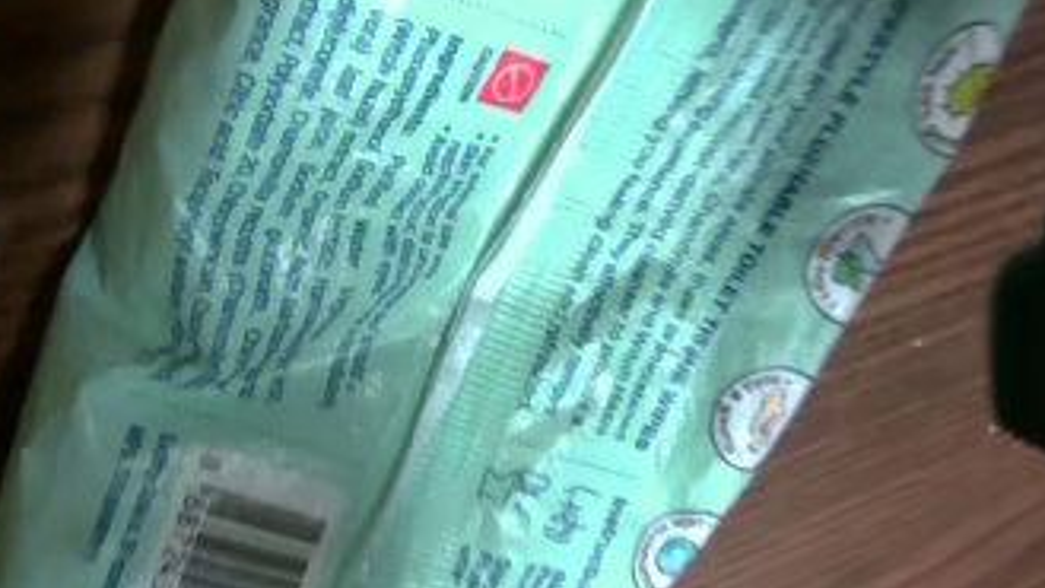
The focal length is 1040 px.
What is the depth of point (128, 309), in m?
0.09
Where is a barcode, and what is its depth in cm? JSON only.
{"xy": [242, 541], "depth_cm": 9.8}
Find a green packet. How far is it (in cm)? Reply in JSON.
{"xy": [566, 81], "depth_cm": 8.9}
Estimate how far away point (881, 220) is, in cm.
10.4
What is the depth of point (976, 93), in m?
0.10
